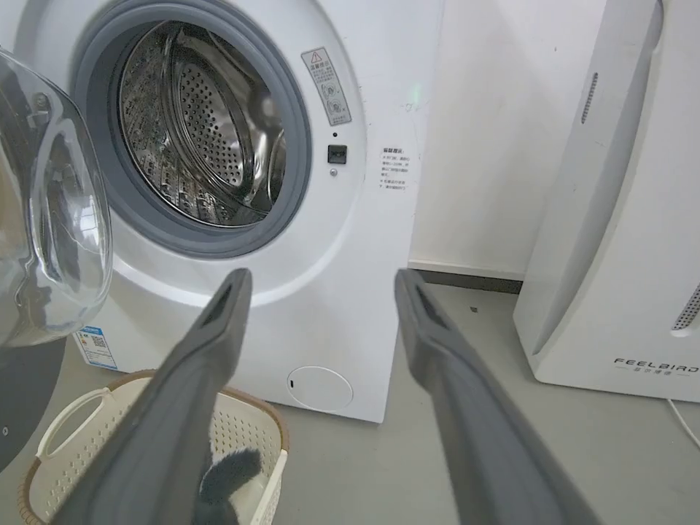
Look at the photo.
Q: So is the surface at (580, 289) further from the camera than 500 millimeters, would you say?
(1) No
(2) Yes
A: (2) Yes
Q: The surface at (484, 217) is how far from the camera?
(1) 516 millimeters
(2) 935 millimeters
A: (2) 935 millimeters
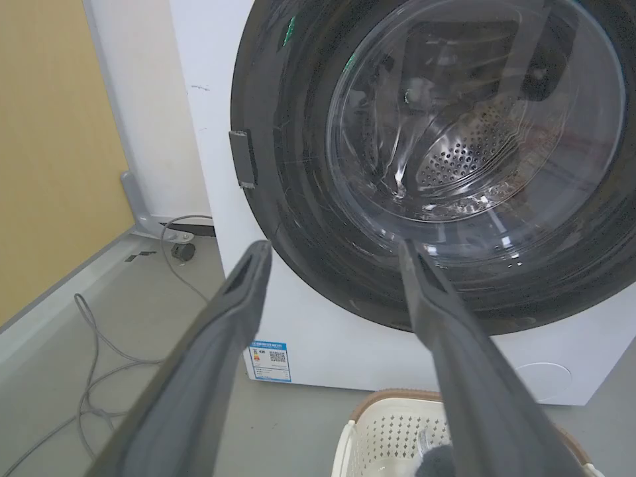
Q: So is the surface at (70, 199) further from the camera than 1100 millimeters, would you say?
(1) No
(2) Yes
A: (1) No
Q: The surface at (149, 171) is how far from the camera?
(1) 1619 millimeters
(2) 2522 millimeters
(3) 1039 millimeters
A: (3) 1039 millimeters
